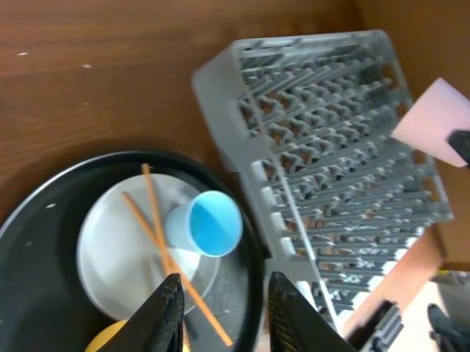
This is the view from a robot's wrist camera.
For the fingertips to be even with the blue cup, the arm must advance 27.2 cm.
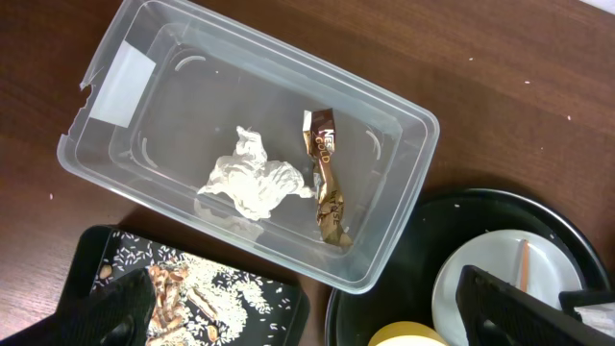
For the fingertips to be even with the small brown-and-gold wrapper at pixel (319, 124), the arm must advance 26.4 cm.
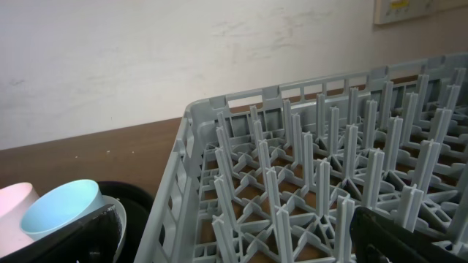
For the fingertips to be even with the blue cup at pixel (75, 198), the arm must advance 15.3 cm.
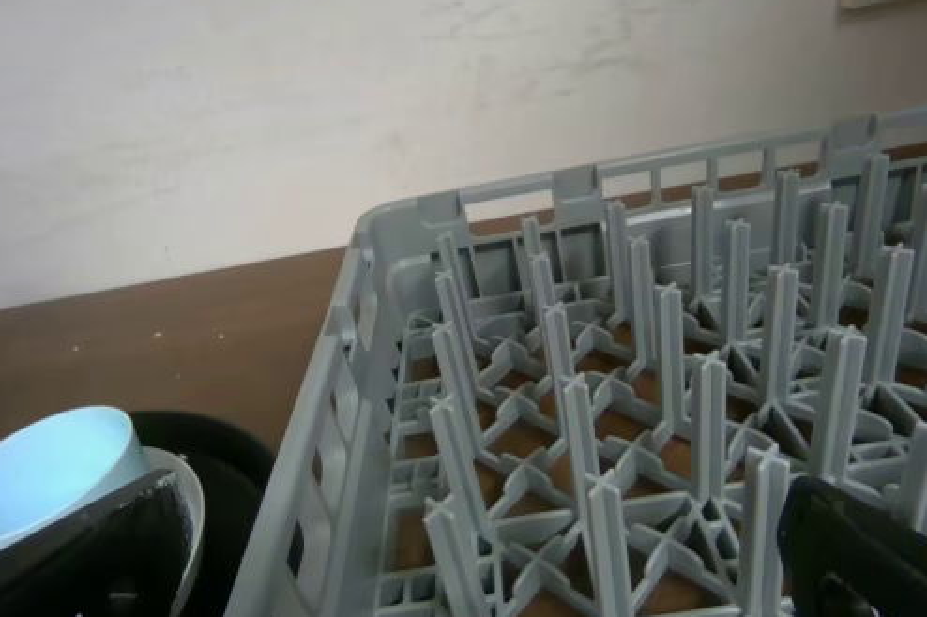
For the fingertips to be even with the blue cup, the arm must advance 15.3 cm.
